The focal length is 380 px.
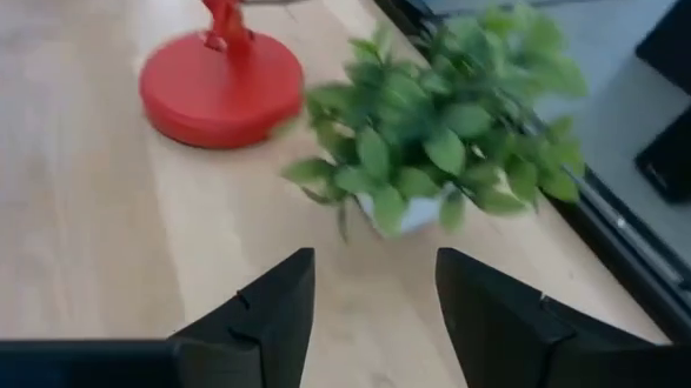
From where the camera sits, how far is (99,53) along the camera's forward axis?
0.373 metres

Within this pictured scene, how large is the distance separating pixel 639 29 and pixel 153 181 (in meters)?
2.871

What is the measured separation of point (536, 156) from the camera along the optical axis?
0.188 meters

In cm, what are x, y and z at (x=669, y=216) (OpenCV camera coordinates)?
(121.8, 8.7, 144.7)

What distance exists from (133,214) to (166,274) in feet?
0.189

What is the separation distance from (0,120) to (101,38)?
0.132m

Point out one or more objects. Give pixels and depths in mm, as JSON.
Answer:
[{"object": "small potted plant", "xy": [453, 124], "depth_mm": 177}]

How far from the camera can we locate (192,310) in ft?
0.782

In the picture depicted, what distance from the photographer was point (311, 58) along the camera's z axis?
0.406m

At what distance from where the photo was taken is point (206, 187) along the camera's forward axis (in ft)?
0.967

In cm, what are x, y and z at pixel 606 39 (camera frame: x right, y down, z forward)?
(146.5, -86.8, 215.7)

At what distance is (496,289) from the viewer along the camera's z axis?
0.255ft

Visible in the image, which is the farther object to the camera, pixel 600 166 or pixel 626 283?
pixel 600 166

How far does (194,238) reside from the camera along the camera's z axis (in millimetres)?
268

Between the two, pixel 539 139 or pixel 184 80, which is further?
pixel 184 80

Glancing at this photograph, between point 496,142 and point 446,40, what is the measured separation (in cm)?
9.0

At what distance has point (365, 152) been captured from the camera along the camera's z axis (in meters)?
0.189

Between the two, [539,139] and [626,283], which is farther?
[626,283]
